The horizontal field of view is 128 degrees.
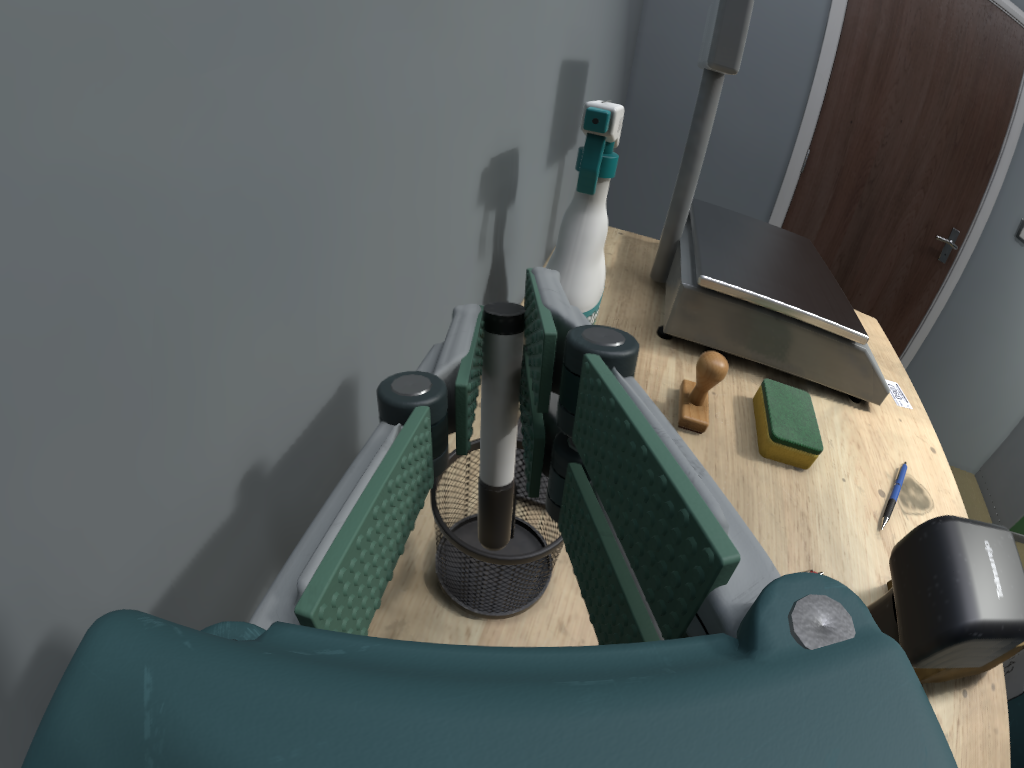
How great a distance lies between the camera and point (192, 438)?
120 millimetres

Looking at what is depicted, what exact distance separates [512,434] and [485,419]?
1.4cm

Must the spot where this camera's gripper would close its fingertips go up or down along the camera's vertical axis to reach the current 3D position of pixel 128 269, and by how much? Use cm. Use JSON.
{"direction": "up", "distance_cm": 1.8}

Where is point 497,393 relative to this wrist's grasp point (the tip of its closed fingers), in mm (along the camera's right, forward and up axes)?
(-3, 16, -14)

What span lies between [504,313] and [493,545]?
0.128m

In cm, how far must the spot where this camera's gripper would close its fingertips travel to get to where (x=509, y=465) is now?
6.1

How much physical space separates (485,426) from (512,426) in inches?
0.47

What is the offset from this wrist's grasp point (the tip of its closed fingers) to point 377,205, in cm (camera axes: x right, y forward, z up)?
(-5.7, 1.5, 7.0)

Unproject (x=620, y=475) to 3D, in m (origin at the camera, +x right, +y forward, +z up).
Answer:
(0.022, 0.091, -0.019)

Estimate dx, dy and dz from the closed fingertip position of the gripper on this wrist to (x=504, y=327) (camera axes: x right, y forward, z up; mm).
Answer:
(1, 2, 12)

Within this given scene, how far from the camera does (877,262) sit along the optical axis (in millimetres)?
1321

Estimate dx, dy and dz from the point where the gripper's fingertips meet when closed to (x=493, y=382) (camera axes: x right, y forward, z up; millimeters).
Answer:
(-4, 14, -10)

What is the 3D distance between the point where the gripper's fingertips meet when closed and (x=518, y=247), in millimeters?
335

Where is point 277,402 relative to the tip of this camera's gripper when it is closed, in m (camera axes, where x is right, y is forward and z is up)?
(-0.088, -0.013, -0.017)

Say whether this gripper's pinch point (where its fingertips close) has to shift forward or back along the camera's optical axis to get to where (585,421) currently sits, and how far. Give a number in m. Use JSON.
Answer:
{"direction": "back", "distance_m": 0.064}

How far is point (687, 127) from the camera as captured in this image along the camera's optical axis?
1.308m

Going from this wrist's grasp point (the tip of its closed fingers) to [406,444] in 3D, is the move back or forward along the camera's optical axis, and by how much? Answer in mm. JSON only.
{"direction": "back", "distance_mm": 72}

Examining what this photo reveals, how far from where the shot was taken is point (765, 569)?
0.061 meters

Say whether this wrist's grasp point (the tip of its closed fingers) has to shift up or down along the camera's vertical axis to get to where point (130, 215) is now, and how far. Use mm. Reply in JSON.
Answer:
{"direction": "up", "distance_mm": 30}

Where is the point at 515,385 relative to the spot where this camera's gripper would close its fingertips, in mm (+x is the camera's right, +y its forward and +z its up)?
(5, 17, -11)
